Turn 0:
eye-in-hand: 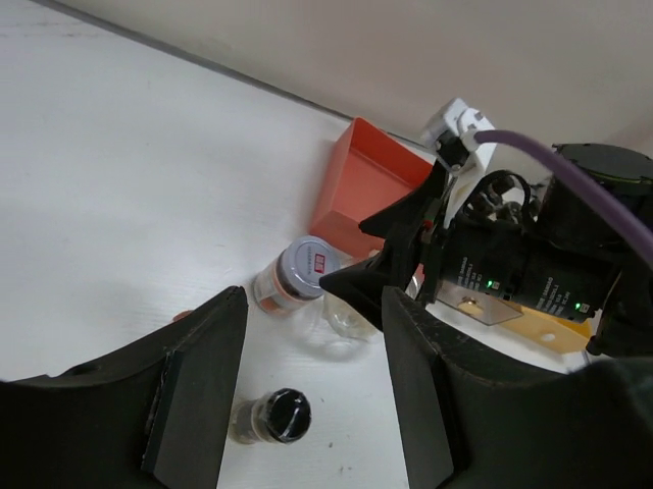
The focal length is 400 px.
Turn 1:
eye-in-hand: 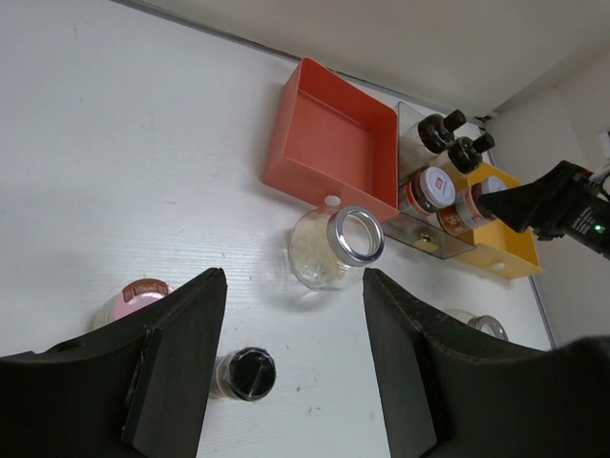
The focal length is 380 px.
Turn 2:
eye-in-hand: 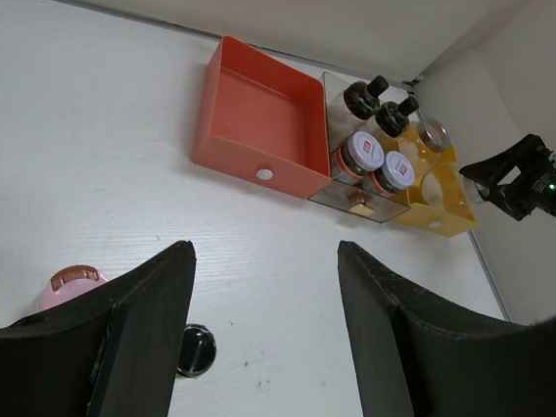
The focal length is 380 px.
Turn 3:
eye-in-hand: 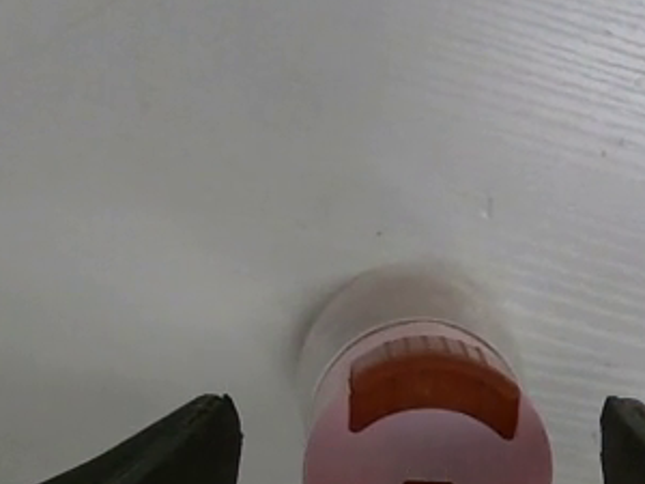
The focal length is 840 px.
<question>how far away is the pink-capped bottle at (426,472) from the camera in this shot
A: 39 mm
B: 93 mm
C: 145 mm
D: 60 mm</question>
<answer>C</answer>
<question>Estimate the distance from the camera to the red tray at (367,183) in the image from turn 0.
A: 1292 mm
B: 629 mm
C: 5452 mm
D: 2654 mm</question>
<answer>B</answer>
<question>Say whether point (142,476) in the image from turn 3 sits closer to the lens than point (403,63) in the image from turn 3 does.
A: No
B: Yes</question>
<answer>B</answer>
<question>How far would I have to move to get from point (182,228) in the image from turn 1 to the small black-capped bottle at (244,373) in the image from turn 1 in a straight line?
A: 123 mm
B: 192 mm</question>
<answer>B</answer>
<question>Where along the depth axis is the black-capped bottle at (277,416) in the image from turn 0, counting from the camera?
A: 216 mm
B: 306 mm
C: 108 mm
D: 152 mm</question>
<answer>B</answer>
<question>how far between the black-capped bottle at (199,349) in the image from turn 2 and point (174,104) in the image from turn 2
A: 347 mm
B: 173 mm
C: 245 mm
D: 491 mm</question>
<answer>A</answer>
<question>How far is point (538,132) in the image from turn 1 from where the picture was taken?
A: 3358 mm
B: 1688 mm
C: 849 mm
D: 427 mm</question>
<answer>C</answer>
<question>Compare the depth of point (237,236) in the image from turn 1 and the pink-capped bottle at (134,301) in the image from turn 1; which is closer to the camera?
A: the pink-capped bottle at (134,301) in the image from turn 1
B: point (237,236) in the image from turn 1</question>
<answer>A</answer>
